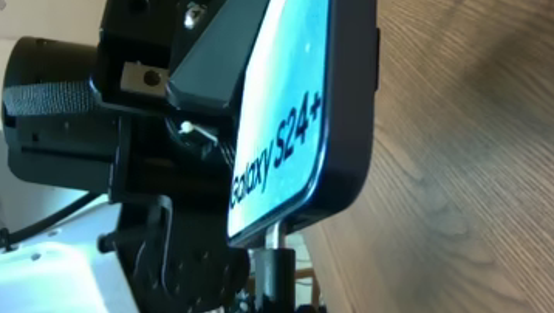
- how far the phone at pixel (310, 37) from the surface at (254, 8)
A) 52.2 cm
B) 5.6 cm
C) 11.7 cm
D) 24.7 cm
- B) 5.6 cm
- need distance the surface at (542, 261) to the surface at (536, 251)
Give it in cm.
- 0.6 cm
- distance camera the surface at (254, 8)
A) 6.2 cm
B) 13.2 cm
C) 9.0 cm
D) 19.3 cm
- B) 13.2 cm
